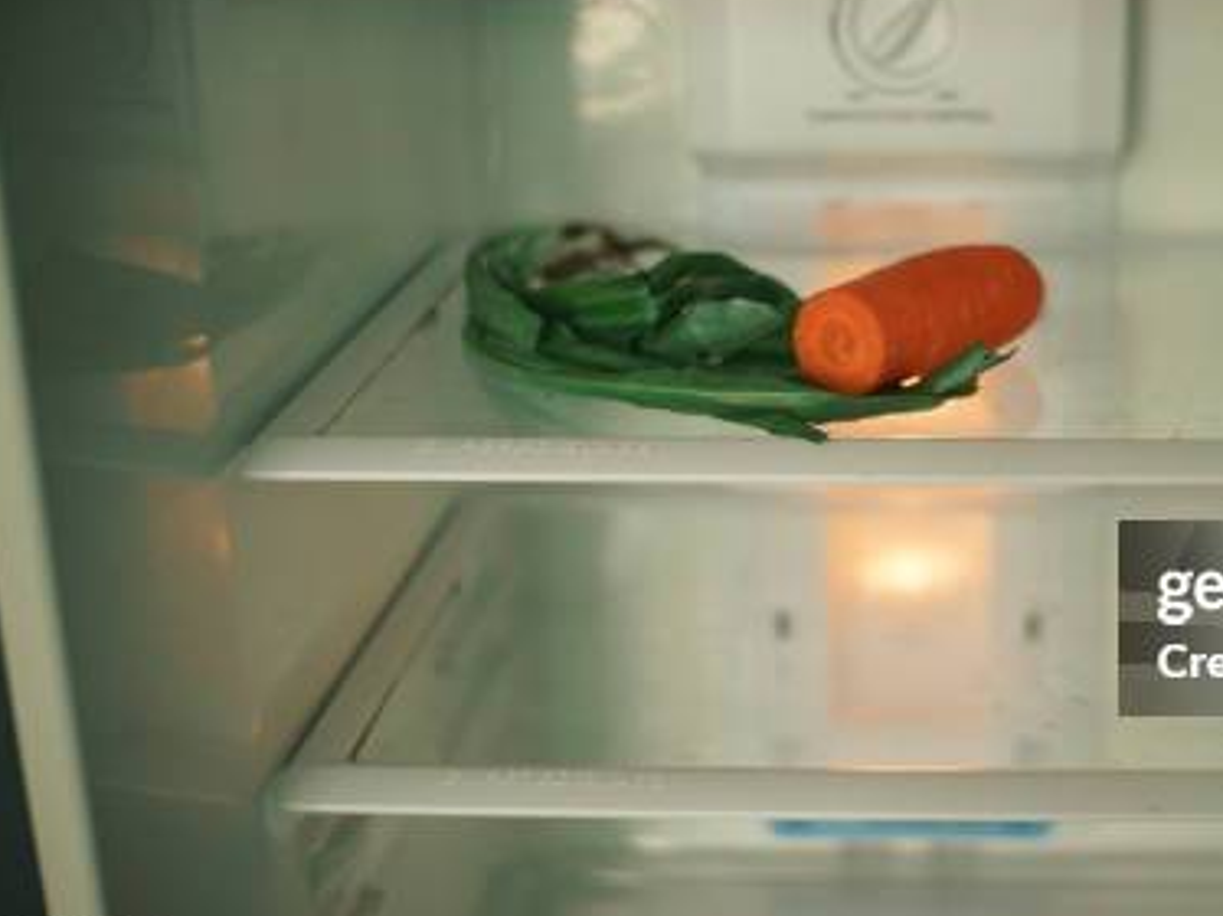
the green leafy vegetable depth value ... 109 centimeters
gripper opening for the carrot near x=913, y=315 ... 4 centimeters
